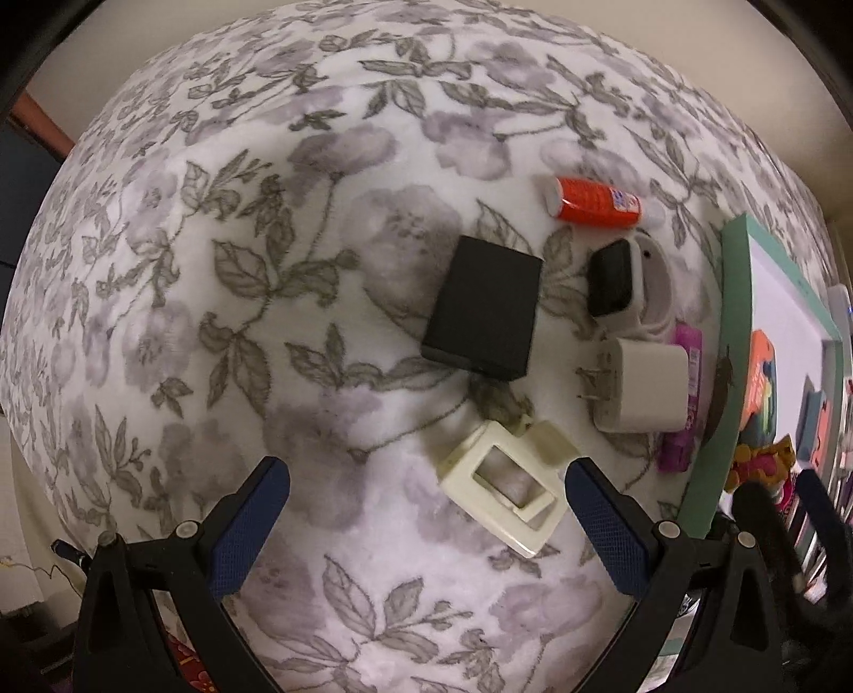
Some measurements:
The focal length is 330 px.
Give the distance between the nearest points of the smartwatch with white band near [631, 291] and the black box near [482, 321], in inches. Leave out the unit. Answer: 1.3
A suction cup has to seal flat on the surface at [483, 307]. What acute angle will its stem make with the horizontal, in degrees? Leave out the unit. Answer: 86
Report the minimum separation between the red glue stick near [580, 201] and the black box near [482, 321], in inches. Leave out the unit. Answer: 1.5
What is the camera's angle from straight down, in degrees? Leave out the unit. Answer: 9
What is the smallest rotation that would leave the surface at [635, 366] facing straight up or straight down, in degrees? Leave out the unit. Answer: 1
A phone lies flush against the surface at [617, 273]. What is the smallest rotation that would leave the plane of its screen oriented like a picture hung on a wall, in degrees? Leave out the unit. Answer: 16
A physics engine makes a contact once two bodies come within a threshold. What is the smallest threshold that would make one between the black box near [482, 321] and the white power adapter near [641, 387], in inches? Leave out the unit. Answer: 1.5
